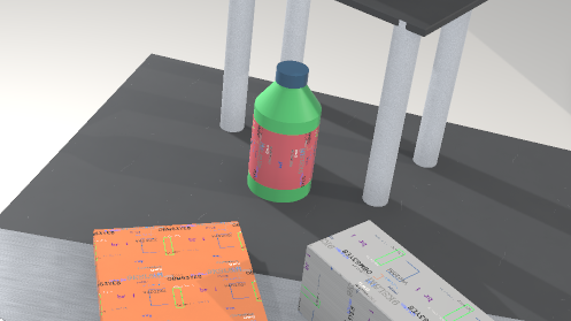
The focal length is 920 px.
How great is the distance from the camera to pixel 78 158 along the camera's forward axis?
917 millimetres

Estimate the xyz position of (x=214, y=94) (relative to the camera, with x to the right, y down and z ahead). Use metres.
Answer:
(-0.080, -0.074, 1.048)

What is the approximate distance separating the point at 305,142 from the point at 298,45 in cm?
19.3

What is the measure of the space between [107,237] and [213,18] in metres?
2.222

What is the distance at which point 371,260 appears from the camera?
28.16 inches

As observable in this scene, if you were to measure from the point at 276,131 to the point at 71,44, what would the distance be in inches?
77.96

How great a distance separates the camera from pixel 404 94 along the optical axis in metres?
0.832

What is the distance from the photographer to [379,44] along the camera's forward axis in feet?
9.604

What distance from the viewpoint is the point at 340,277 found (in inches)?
27.51

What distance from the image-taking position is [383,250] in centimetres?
72.8

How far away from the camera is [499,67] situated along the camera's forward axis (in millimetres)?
2883

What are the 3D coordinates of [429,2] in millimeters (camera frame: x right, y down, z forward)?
(130, -143, 830)

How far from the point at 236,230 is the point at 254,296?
8.6cm

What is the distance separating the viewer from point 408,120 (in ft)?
3.432
